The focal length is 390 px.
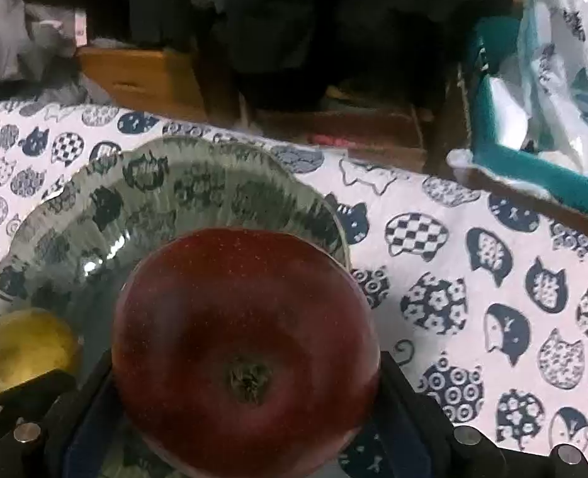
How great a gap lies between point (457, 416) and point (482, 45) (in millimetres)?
396

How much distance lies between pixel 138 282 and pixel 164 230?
19.6 centimetres

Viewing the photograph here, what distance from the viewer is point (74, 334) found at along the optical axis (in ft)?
0.553

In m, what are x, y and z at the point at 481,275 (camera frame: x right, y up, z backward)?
(0.114, -0.020, -0.214)

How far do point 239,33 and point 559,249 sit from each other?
1.253 feet

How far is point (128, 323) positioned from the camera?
0.078 m

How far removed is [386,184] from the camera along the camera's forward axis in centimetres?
25.8

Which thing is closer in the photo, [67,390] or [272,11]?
[67,390]

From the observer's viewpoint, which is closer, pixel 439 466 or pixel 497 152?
pixel 439 466

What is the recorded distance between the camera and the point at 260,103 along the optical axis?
73.9cm

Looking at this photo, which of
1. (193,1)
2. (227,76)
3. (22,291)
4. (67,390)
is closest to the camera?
(67,390)

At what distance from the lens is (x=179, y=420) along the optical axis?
71mm

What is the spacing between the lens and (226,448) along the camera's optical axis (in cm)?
7.1

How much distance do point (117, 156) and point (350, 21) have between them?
1.148ft

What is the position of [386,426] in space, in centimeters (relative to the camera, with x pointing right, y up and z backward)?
(2.4, -4.6, -8.8)

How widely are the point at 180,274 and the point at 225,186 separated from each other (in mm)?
200

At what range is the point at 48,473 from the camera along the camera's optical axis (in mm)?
52

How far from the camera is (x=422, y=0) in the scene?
0.373 metres

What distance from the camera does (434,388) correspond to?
18.3 centimetres

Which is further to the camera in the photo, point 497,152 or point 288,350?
point 497,152

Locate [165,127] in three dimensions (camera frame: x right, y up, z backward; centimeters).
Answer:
(-10.4, 9.4, -30.1)

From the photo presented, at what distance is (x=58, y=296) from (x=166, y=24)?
15.66 inches

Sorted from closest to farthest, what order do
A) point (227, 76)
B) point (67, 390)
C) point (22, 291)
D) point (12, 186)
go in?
point (67, 390) → point (22, 291) → point (12, 186) → point (227, 76)
